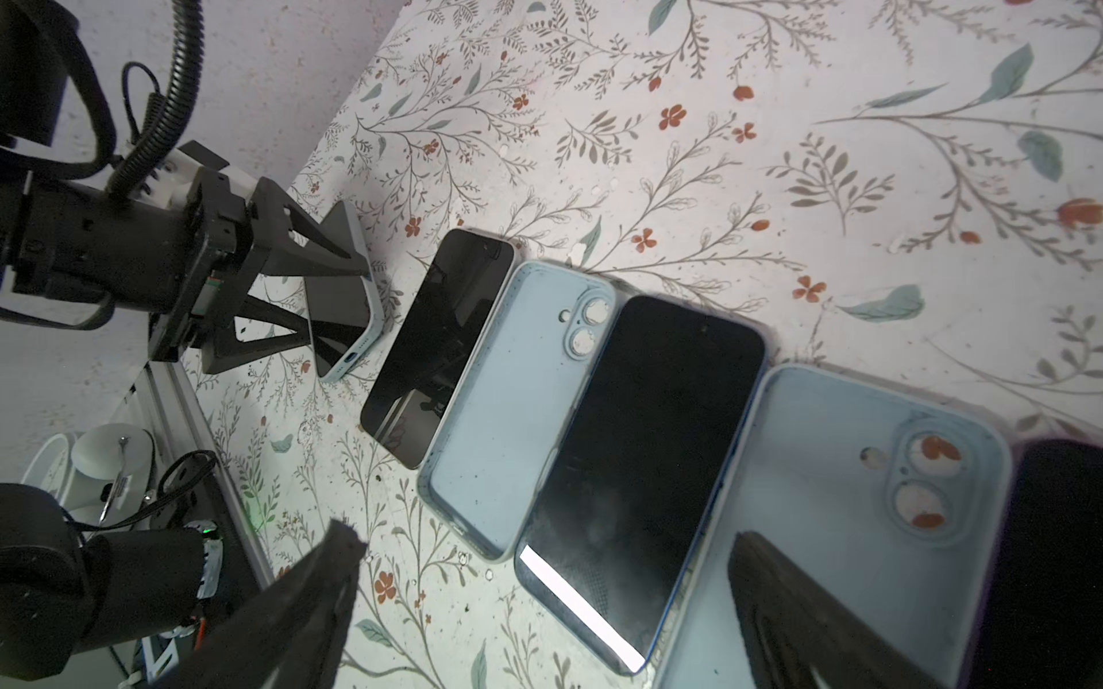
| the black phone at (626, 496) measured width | 7.1cm |
